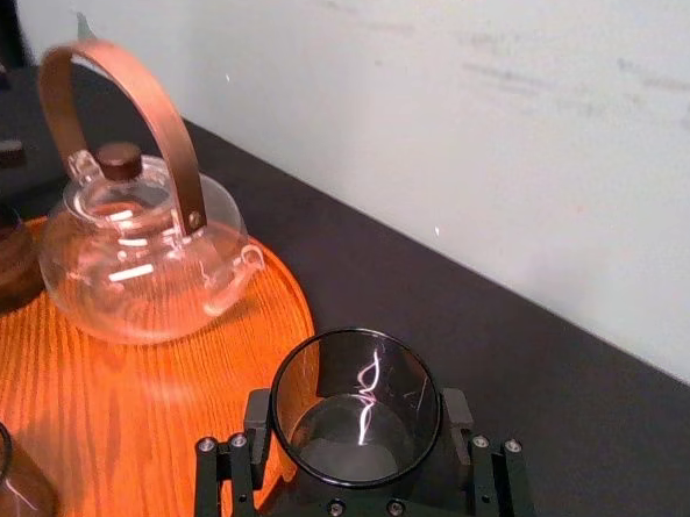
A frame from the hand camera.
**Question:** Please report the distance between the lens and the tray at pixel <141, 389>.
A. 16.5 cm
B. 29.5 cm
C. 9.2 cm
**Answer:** B

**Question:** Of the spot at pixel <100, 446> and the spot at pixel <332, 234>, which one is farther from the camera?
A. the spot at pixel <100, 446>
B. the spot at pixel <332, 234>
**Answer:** B

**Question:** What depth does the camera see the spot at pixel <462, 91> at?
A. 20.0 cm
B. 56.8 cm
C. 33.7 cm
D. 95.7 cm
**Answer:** C

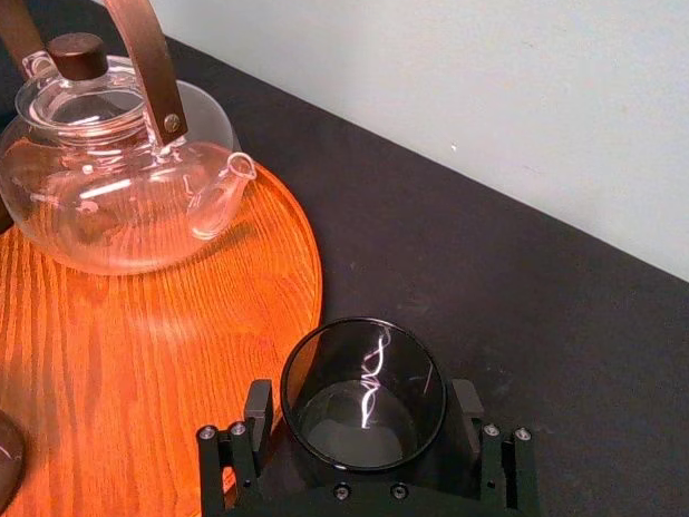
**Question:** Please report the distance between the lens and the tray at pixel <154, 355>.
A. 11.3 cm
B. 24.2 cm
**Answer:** B

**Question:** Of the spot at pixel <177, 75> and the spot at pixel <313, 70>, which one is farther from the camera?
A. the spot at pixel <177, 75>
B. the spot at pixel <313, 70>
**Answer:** A

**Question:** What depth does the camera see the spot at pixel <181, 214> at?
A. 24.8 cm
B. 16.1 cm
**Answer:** A

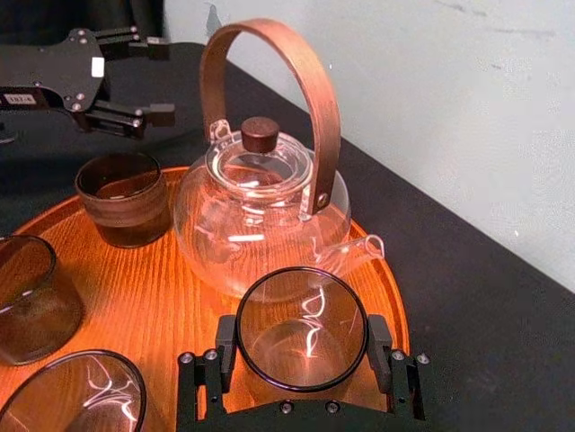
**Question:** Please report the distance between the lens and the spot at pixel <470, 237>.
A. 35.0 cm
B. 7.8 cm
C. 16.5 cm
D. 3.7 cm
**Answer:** A

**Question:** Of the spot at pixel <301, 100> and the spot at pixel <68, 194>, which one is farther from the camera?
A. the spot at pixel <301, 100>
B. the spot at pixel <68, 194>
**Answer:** A

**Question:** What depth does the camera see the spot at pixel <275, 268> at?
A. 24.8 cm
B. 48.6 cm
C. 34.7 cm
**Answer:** A

